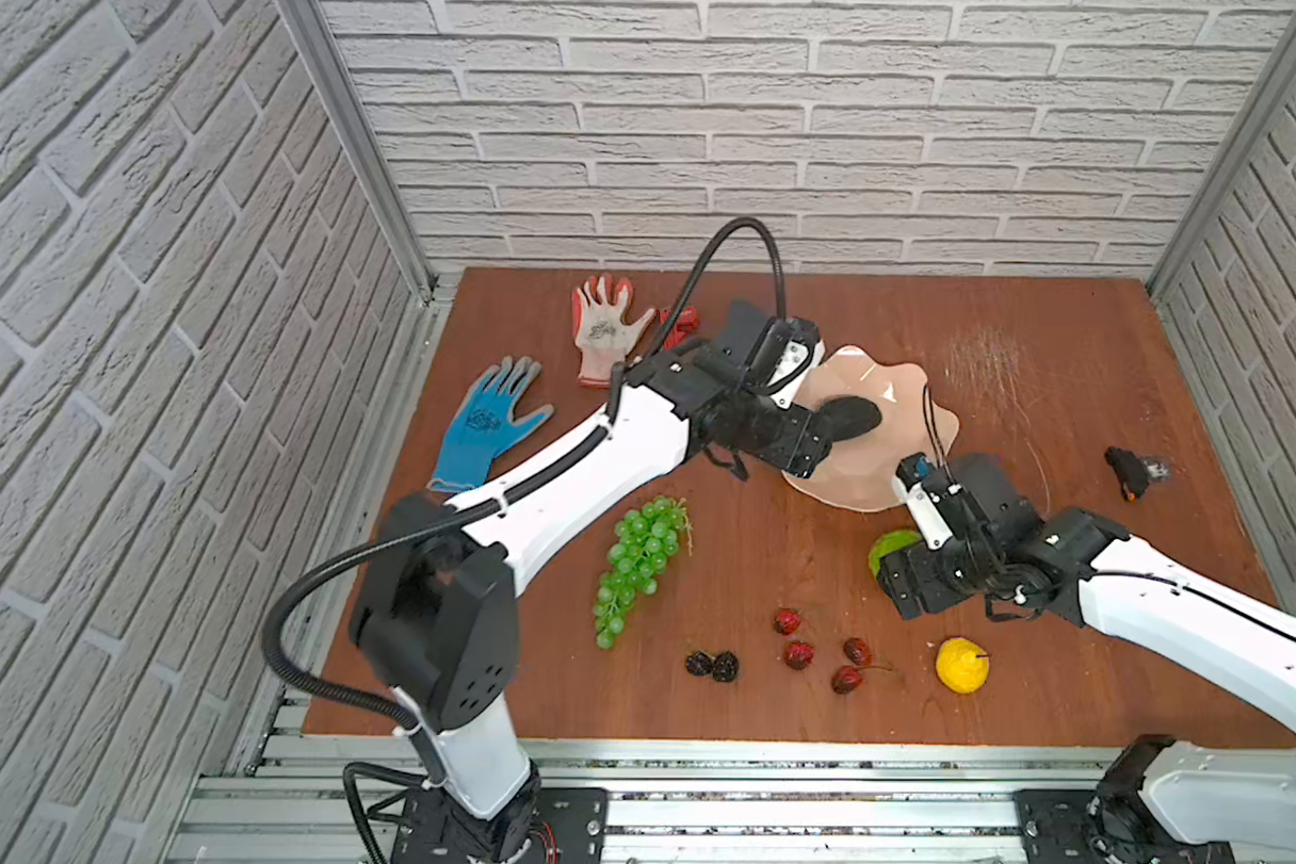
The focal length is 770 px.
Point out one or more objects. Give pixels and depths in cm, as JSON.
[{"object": "red cherry pair", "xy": [787, 621], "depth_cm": 87.1}, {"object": "yellow lemon", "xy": [962, 666], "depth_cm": 81.8}, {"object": "black utility knife", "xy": [1133, 473], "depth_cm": 101.5}]
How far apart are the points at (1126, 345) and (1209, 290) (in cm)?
14.7
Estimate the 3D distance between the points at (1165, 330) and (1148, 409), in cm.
24.1
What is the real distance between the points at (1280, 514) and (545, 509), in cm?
95.9
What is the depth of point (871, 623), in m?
0.894
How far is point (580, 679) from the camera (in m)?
0.850
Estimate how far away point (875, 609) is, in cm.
90.7
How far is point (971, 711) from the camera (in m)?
0.837
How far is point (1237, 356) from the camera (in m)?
1.099
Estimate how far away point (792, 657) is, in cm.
84.7
